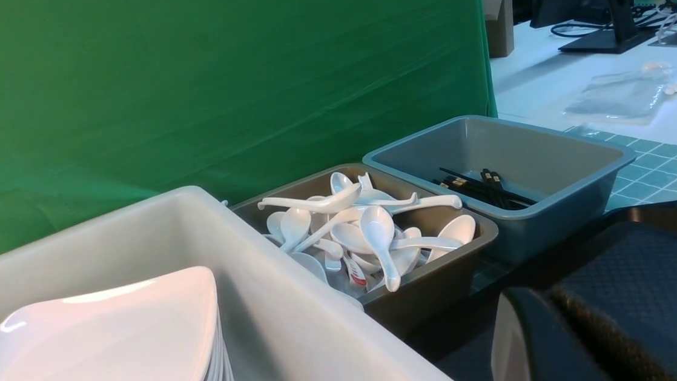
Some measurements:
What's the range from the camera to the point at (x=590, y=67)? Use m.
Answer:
1.377 m
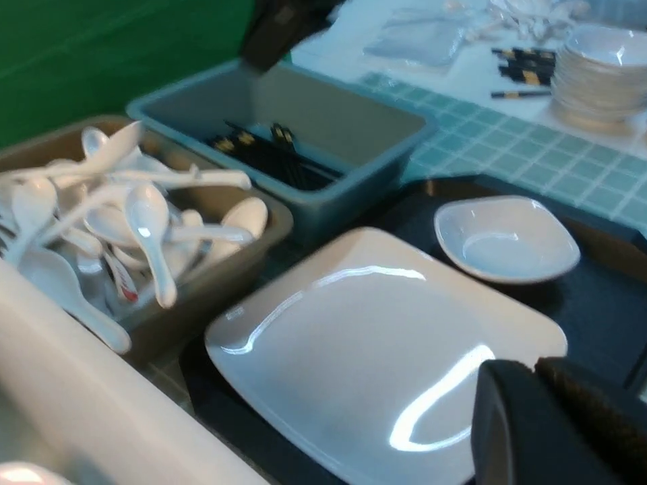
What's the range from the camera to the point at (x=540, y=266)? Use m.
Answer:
0.603 m
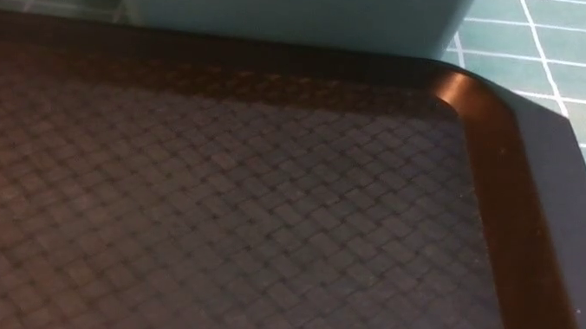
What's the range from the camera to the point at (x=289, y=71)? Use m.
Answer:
0.417 m
